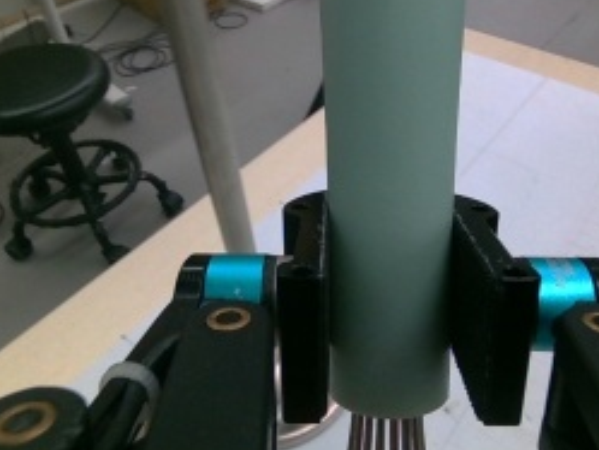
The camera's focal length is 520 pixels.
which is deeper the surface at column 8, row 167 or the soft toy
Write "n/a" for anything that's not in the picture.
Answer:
n/a
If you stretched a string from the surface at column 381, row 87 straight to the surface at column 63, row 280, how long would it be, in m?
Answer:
1.39
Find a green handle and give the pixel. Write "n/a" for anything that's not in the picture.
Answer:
column 390, row 140
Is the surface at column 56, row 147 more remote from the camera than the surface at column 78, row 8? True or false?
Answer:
False
